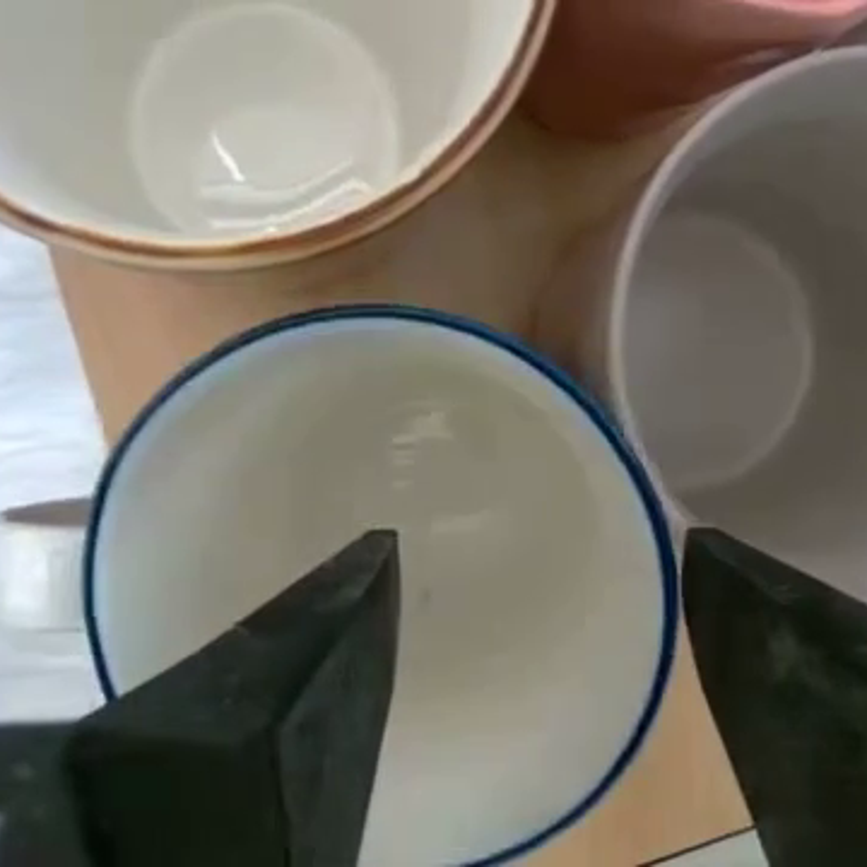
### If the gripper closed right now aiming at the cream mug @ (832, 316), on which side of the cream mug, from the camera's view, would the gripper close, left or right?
left

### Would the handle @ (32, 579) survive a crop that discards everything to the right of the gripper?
yes

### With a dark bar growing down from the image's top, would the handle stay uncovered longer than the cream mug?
yes

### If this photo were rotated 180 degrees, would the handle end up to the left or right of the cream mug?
right

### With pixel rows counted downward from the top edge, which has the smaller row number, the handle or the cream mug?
the cream mug

